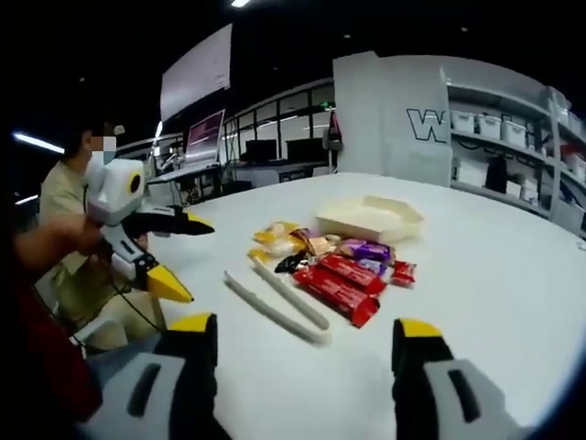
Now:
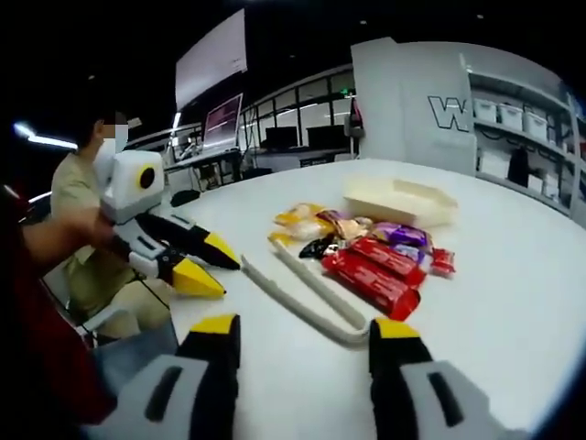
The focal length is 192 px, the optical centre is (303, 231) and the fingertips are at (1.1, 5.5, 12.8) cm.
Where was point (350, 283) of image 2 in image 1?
[317, 293]
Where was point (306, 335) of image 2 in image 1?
[280, 337]
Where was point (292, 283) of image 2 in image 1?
[269, 294]
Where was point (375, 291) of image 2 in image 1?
[339, 300]
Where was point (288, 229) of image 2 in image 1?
[265, 246]
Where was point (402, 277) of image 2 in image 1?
[363, 287]
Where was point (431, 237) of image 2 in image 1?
[395, 251]
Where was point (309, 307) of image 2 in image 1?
[283, 313]
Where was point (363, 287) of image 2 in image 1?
[328, 296]
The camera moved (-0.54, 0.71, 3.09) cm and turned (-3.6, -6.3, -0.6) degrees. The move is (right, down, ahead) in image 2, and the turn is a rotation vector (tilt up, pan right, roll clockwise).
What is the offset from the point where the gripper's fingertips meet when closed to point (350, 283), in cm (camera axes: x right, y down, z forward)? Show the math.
Match in image 1: (317, 293)
Lens distortion: small
With the camera's turn undone = (317, 293) rotated by (3.6, 6.3, 0.6) degrees = (337, 281)
Shift in x = 337 − 350 = -13 px
Pixels from centre = 337 − 303 = 34 px
Depth = (focal length × move right − pixels from centre × move ahead) / shift = (192 × (-0.54) − 34 × 3.09) / (-13) = (-103.68 − 105.06) / (-13) = -208.74 / (-13) = 16.1 cm
Right of the camera ≈ 4.1 cm
Down from the camera ≈ 4.6 cm
From the fingertips = (right, down, depth) − fingertips = (4.1, 4.6, 16.1) − (1.1, 5.5, 12.8) = (3.0, -0.9, 3.3) cm
Is that point where the fingertips would close? no
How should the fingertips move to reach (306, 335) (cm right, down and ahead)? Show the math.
Match in image 1: (280, 337)
Lens distortion: too large to triangulate
Estimated depth ≈ 12.1 cm
Right of the camera ≈ 0.2 cm
Down from the camera ≈ 7.3 cm
From the fingertips = (right, down, depth) − fingertips = (0.2, 7.3, 12.1) − (1.1, 5.5, 12.8) = (-0.9, 1.8, -0.7) cm
Is that point where the fingertips would close? no
